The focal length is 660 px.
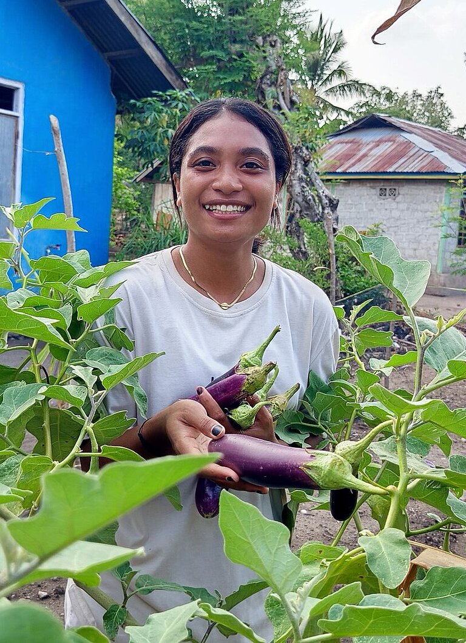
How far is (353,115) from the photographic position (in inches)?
847

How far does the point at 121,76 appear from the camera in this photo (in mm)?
6695

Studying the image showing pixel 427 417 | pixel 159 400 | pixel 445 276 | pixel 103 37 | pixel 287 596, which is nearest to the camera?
pixel 287 596

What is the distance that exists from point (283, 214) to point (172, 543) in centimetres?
578

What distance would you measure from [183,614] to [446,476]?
368 mm

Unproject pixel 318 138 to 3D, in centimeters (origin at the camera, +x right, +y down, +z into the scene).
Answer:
(92, -197, 707)

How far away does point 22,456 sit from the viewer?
0.81m

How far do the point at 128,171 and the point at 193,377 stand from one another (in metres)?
11.2

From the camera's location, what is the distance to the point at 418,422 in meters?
0.77

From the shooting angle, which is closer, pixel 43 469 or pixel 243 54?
pixel 43 469

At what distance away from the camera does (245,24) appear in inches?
371

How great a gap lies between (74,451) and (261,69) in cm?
778

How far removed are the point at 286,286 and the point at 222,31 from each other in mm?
9328

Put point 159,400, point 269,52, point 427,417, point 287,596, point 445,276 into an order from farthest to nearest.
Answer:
point 445,276
point 269,52
point 159,400
point 427,417
point 287,596

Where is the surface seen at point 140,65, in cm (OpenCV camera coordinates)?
(-92, -254, 652)

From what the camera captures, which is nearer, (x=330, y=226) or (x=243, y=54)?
(x=330, y=226)

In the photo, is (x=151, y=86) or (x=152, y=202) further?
(x=152, y=202)

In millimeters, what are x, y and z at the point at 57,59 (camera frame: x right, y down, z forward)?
(-1588, -2378, 5957)

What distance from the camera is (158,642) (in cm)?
49

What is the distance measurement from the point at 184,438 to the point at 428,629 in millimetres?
506

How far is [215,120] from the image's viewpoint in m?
1.30

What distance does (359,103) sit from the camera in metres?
24.4

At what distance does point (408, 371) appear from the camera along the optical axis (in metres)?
6.32
